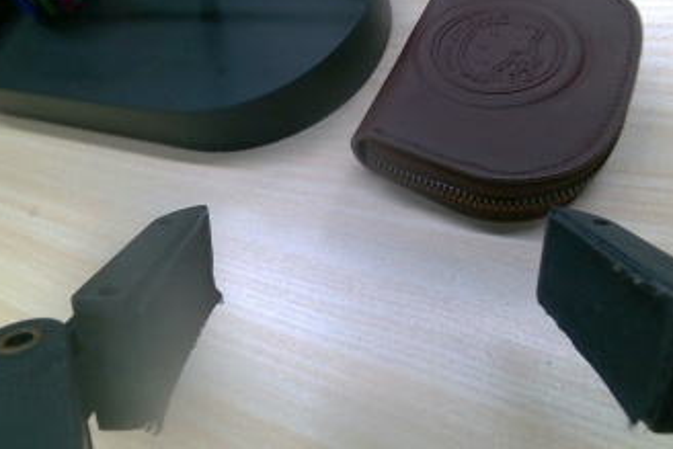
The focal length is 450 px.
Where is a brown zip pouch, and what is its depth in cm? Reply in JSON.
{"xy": [489, 130], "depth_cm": 15.0}
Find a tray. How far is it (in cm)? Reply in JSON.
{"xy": [214, 50], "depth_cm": 24.9}
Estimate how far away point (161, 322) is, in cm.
7.3
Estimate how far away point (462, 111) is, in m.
0.156
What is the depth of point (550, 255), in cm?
9.4
